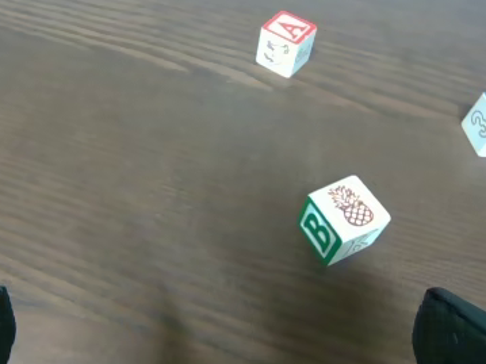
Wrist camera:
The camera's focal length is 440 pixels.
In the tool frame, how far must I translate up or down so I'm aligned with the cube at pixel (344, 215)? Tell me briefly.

Shift 0.047 m down.

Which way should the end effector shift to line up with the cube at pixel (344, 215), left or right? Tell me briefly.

Hmm, right.

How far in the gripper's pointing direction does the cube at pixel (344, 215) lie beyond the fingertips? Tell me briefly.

About 0.107 m.

